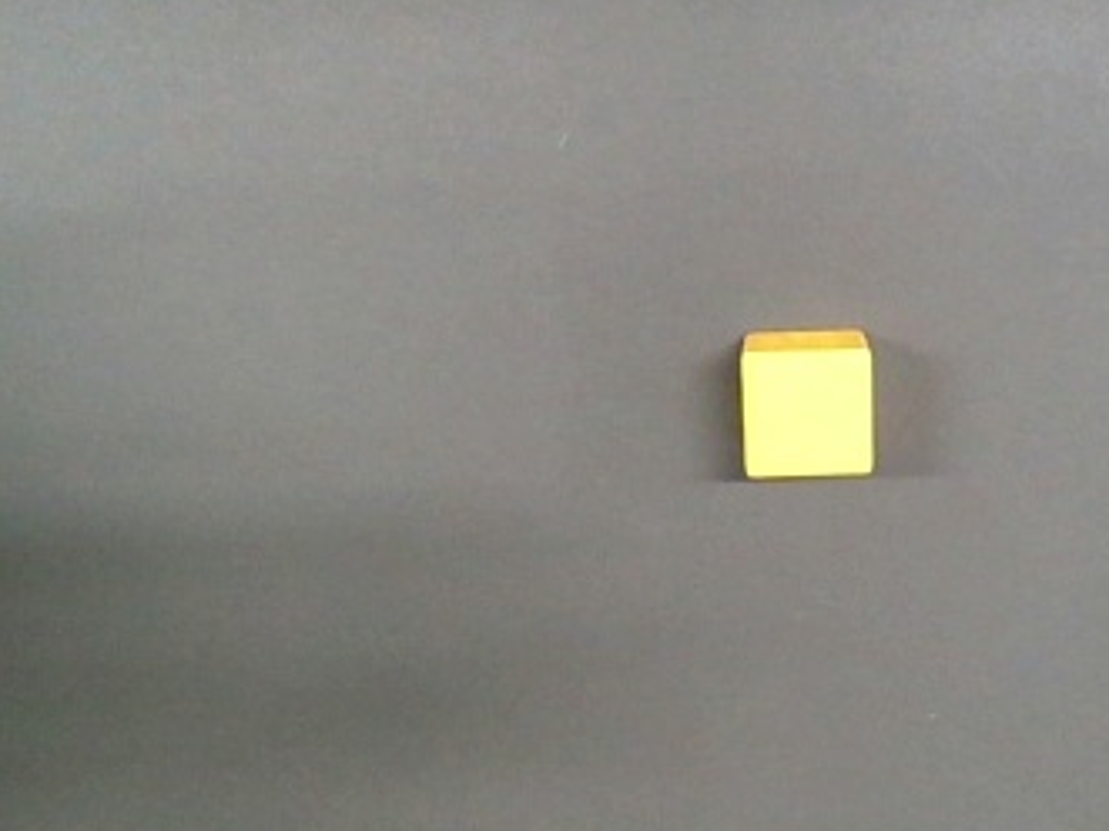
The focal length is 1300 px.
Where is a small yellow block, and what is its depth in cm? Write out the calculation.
Position in the image: (802, 376)
Edge pixels: (807, 333), (807, 477)
Size in the image = 477 − 333 = 144 px
Real size ≈ 5.6 cm
Distance = focal length × real size ÷ size in the image = 1300 × 5.6 ÷ 144 = 50.6 cm
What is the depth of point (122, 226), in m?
0.55
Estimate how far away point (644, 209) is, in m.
0.54
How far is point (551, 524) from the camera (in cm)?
57.3
